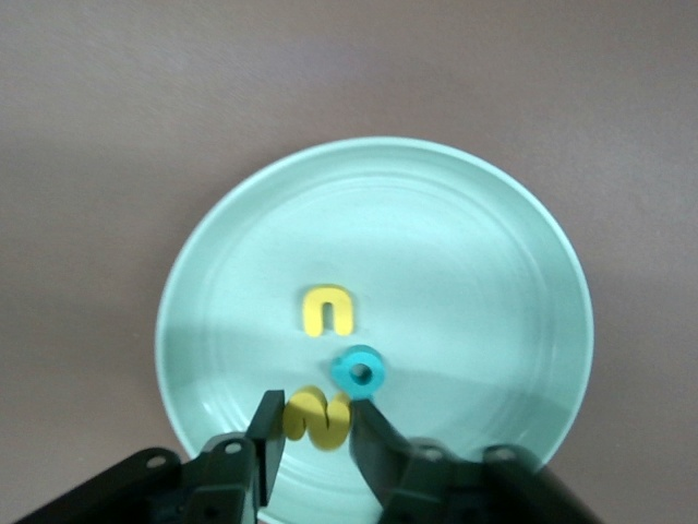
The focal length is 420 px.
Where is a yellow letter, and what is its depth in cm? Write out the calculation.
Location: (307, 412)
Endpoints: (285, 409), (349, 425)
Size in the image = √((349 − 285)² + (425 − 409)²) = 66 px
Actual size ≈ 2.4 cm
Depth = focal length × actual size / size in the image = 420 × 2.4 / 66 = 15.3 cm
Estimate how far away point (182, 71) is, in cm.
18.8
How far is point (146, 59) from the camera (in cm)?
18.7
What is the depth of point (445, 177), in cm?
18.7
